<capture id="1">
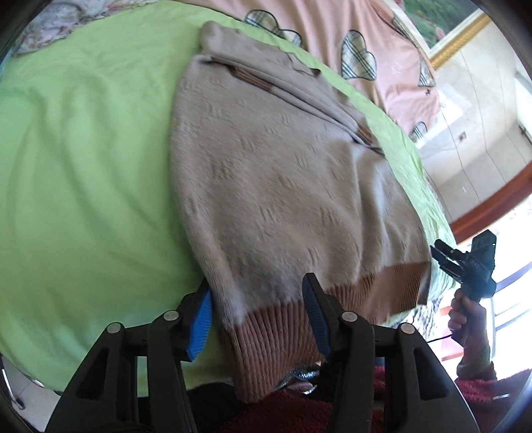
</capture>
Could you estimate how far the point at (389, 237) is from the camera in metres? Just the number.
0.274
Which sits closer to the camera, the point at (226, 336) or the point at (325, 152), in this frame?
point at (226, 336)
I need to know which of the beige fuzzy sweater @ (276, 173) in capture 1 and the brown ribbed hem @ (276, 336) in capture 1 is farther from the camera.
beige fuzzy sweater
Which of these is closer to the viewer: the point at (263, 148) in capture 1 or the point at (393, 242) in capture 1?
point at (263, 148) in capture 1
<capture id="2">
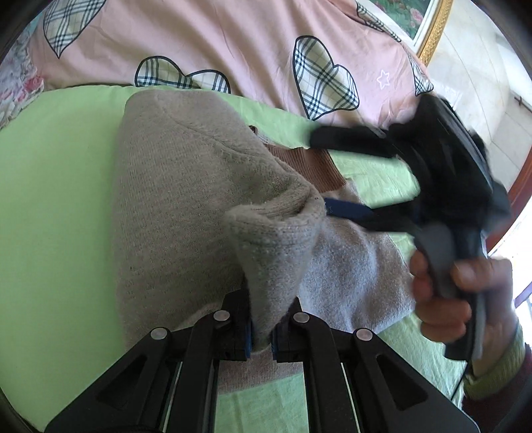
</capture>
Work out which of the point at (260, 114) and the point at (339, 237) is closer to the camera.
point at (339, 237)
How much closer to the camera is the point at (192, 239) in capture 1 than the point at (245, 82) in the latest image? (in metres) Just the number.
0.225
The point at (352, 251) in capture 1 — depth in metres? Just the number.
0.181
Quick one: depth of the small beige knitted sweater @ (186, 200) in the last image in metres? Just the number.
0.122
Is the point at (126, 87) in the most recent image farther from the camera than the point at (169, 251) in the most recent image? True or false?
true
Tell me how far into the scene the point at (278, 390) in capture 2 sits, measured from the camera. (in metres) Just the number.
0.118
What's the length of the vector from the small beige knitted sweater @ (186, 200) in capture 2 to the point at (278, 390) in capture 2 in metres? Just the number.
0.153
